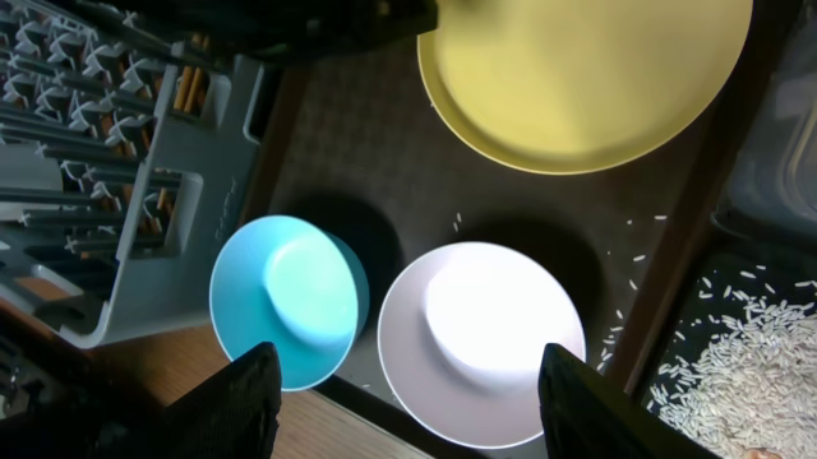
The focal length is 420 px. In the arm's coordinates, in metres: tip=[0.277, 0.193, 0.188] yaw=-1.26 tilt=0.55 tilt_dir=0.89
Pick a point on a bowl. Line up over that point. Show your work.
Bowl: pixel (478, 306)
Where the gripper would land: (496, 288)
Offset right in the image ≈ -0.012 m
Offset up in the image ≈ -0.012 m
Image right, in the arm's axes = (cos(yaw), sin(yaw)) = (cos(-1.26), sin(-1.26)) = (0.306, -0.952)
Image up, in the arm's axes = (-sin(yaw), cos(yaw)) = (0.952, 0.306)
Move = offset right × image right + offset up × image up = -0.012 × (0.306, -0.952) + (-0.012) × (0.952, 0.306) = (-0.015, 0.008) m
New position = tip + move = (0.277, 0.193) + (-0.015, 0.008) = (0.262, 0.201) m
Distance to move = √((-0.015)² + 0.008²) = 0.017 m
Already lined up (within 0.02 m)? 0.017 < 0.02, so yes
